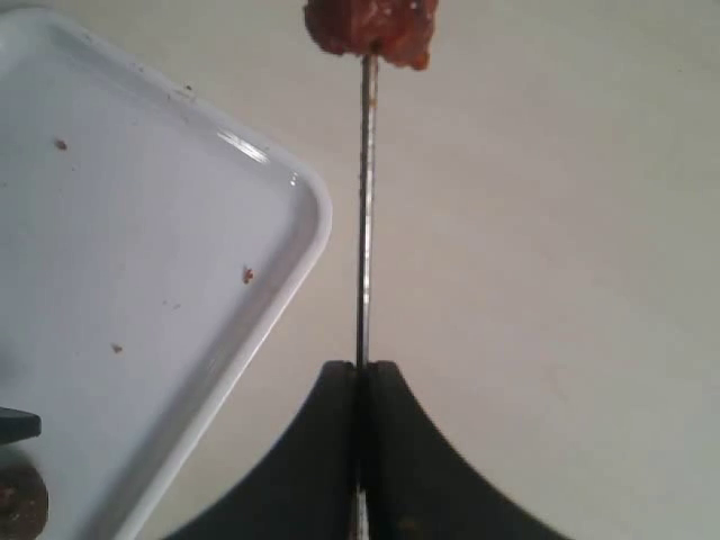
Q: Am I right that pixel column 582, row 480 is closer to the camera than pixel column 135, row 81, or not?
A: Yes.
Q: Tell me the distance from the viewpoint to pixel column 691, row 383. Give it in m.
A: 0.228 m.
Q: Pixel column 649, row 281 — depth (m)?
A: 0.238 m.
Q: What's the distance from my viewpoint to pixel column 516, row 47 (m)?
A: 0.264 m.
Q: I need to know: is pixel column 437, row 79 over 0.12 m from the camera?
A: Yes.
